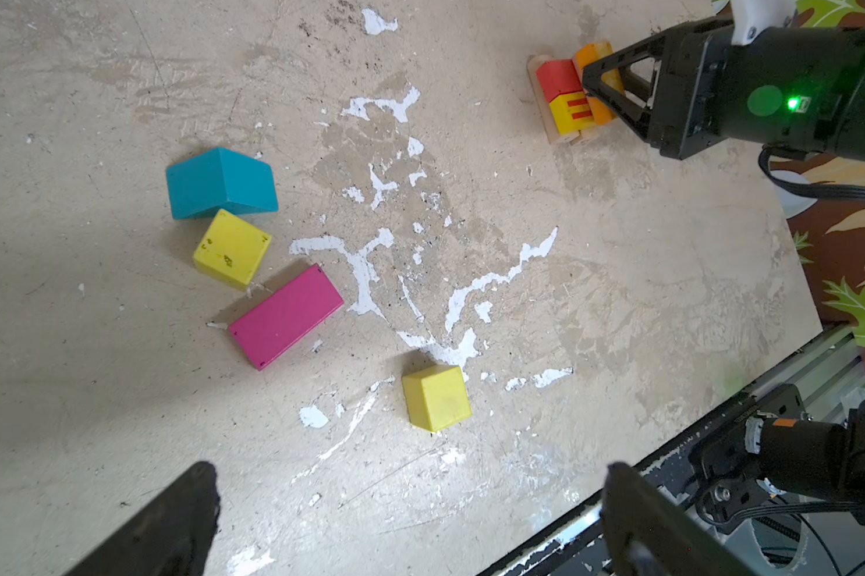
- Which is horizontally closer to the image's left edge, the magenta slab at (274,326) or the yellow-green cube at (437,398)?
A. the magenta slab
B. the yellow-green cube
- A
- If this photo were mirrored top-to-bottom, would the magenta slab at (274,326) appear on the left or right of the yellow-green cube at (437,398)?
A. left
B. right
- A
